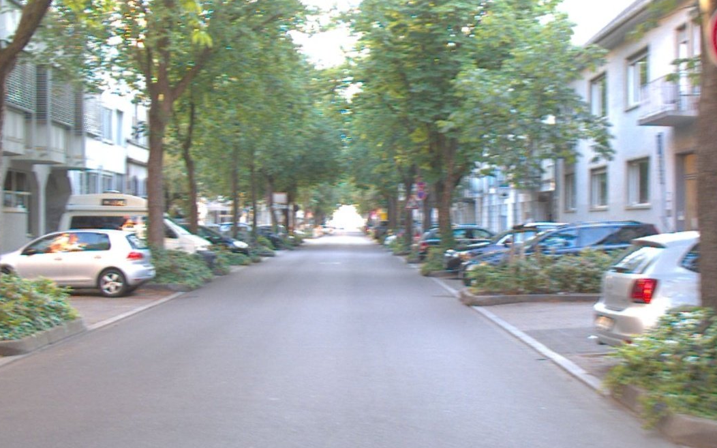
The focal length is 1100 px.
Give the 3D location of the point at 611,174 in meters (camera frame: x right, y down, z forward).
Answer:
(8.85, -1.66, 38.39)

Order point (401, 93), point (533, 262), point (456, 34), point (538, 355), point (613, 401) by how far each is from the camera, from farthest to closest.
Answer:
point (401, 93) > point (456, 34) > point (533, 262) > point (538, 355) > point (613, 401)

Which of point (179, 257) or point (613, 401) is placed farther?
point (179, 257)

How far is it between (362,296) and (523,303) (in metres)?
4.22

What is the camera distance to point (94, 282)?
2523 cm

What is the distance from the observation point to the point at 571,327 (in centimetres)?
1649

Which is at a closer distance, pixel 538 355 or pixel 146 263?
pixel 538 355

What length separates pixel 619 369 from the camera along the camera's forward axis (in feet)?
34.2

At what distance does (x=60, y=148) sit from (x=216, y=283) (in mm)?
8905

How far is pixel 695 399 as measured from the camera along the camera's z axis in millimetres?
8290

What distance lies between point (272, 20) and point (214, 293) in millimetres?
8009

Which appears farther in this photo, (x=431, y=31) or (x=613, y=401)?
(x=431, y=31)

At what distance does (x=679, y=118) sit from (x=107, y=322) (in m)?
16.9

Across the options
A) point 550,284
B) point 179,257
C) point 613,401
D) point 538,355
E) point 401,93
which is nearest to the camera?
point 613,401

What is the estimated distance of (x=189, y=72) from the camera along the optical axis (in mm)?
30912

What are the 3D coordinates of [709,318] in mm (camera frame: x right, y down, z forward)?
(2883, 744, 9048)

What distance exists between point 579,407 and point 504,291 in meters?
12.7

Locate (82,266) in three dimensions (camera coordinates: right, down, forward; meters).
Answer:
(-6.30, 0.92, 25.16)

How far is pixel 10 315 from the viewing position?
47.1 feet

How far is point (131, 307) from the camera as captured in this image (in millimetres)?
22437

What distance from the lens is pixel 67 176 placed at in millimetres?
42253

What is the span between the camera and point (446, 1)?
109 ft

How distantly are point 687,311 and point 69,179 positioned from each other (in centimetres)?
3606
